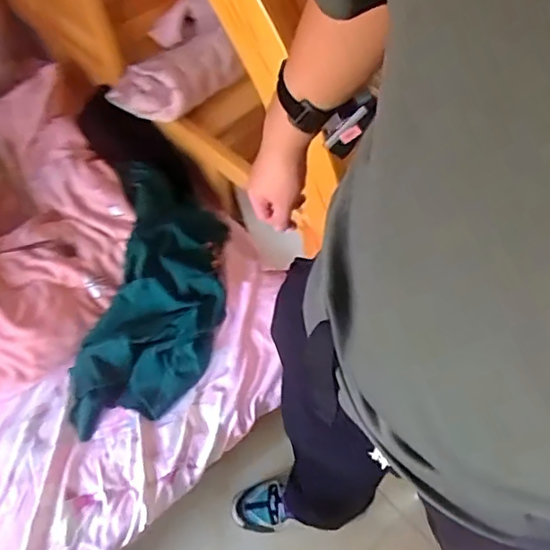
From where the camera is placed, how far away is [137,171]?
1289 millimetres

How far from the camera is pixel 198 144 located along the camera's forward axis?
125.6cm

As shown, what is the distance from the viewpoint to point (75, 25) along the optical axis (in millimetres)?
1408

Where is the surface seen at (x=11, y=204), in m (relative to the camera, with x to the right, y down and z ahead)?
(-0.624, -0.166, 1.370)

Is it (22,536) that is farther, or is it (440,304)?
(22,536)

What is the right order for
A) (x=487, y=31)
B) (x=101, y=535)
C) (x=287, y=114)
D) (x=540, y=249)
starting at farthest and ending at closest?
(x=101, y=535) → (x=287, y=114) → (x=540, y=249) → (x=487, y=31)

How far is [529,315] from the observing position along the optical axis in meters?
0.356

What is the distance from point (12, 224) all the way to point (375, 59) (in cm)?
109.5

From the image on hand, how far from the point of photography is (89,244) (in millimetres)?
1187

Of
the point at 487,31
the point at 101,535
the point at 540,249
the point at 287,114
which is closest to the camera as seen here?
the point at 487,31

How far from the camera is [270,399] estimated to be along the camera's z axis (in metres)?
1.155

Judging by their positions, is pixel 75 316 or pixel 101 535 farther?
pixel 75 316

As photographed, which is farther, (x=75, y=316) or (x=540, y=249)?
(x=75, y=316)

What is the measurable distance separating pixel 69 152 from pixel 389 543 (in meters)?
1.150

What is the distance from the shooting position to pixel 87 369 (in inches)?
43.99

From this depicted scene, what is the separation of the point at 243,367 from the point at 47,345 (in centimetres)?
38.3

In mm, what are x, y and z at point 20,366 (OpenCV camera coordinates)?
(-491, 177, 1116)

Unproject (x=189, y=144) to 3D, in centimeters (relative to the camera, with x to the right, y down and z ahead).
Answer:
(-18.9, -28.9, 128.3)

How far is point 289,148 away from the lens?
0.660 meters

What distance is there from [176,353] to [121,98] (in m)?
0.605

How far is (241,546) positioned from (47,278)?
2.497 ft

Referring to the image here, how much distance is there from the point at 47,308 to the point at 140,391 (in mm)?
242

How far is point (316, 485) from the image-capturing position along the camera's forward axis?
106.7 centimetres
